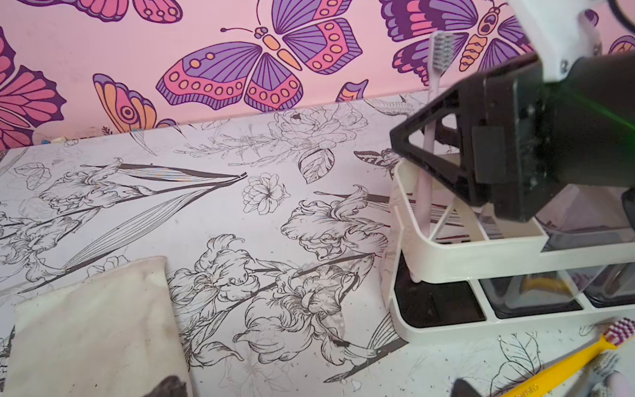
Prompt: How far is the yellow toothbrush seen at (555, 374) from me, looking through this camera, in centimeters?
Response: It's roughly 24 centimeters from the lens.

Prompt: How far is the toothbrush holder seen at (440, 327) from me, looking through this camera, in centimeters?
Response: It's roughly 26 centimeters from the lens.

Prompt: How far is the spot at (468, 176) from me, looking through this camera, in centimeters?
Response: It's roughly 18 centimeters from the lens.

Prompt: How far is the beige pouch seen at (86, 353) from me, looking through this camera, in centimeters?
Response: It's roughly 26 centimeters from the lens.

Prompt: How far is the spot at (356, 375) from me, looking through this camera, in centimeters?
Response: It's roughly 25 centimeters from the lens.

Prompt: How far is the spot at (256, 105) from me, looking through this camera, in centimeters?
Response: It's roughly 54 centimeters from the lens.

